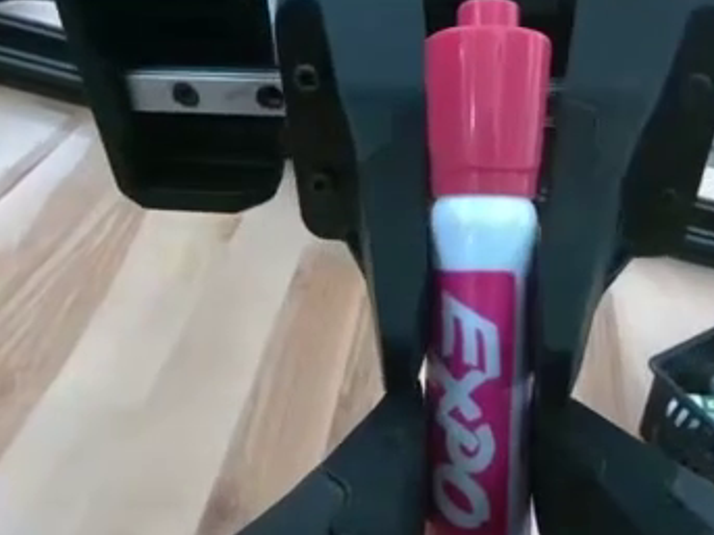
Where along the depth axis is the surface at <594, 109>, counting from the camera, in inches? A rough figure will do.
4 in or so.

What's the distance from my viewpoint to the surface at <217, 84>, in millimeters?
It's about 156 mm away.

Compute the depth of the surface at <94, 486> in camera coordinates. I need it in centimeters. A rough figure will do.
That's 29 cm.

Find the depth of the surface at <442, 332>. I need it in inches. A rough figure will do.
Looks like 4 in.

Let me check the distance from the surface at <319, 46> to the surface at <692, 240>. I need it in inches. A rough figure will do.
Around 18 in, point to point.

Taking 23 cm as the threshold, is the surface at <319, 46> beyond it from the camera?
no

